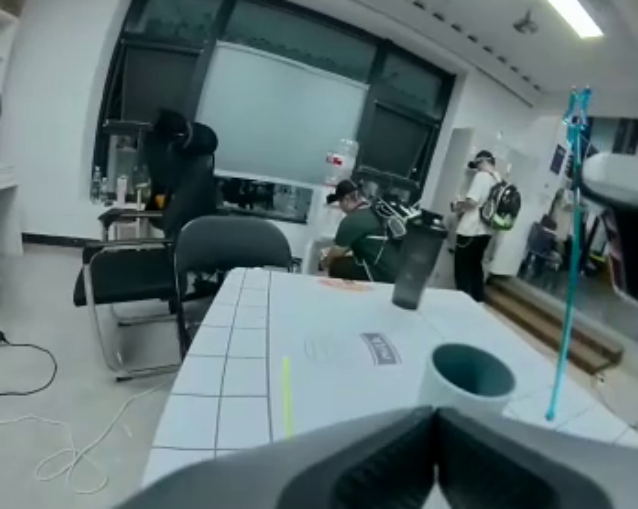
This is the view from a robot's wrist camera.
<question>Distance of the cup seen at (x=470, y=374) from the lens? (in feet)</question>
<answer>approx. 0.7 ft</answer>
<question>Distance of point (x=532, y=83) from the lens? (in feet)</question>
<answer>approx. 8.9 ft</answer>
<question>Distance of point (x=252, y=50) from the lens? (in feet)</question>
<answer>approx. 8.8 ft</answer>
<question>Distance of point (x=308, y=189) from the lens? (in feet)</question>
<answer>approx. 10.7 ft</answer>
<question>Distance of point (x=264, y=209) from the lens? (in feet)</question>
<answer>approx. 10.7 ft</answer>
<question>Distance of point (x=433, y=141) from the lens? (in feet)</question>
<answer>approx. 10.5 ft</answer>
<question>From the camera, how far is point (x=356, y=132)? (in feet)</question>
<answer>approx. 10.2 ft</answer>
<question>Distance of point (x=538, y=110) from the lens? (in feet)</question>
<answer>approx. 9.4 ft</answer>
